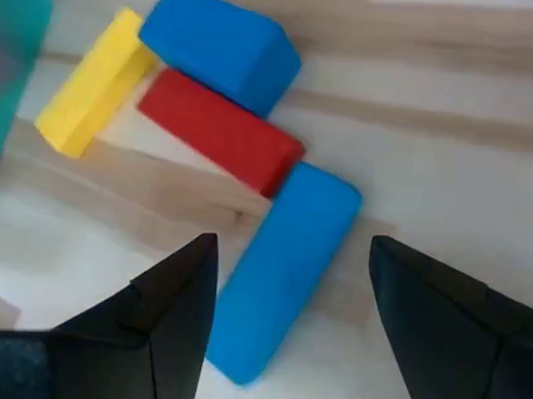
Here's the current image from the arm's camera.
Q: Nearer to the end effector: the yellow oblong block seen at (93,81) or the long blue oblong block seen at (284,267)?
A: long blue oblong block
Q: Is the closest approach of the TCP's axis to the red oblong block seen at (219,131) within 1 cm?
A: Nope
